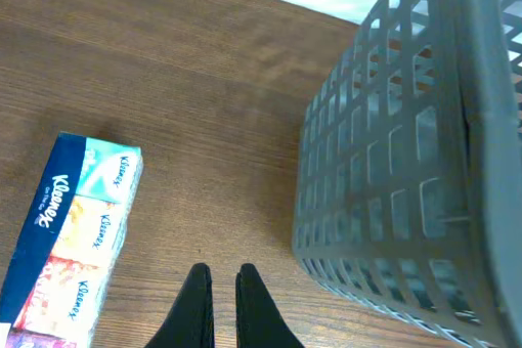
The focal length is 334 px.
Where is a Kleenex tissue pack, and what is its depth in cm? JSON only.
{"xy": [69, 247], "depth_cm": 26.8}
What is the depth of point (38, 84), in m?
0.356
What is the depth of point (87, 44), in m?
0.382
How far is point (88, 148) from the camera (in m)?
0.295
